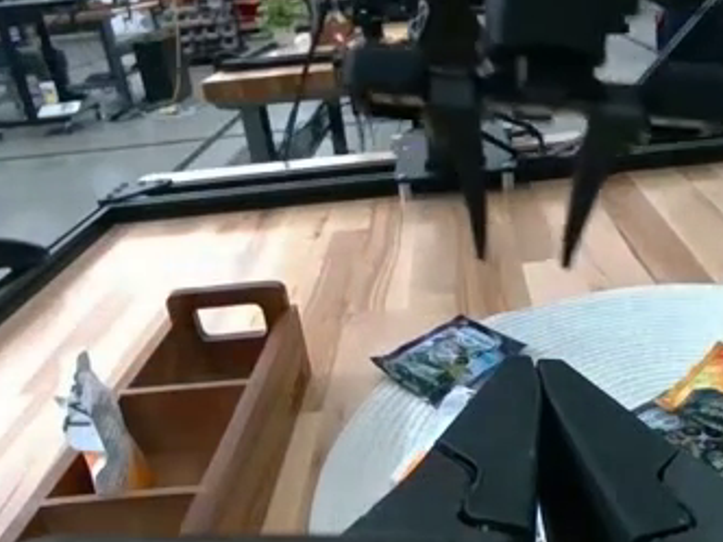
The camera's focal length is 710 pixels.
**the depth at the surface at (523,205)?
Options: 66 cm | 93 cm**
66 cm

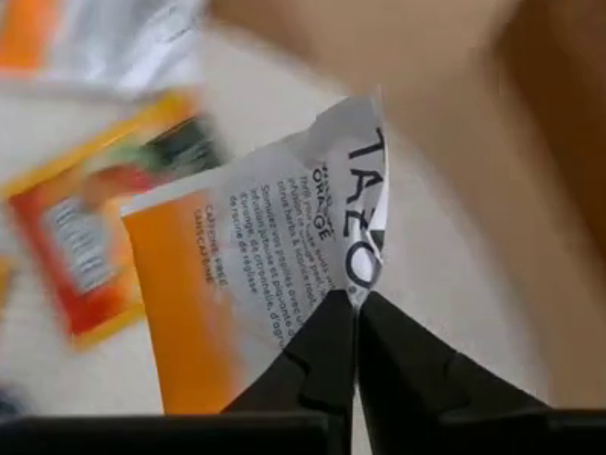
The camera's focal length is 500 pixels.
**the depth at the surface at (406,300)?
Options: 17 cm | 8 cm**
17 cm

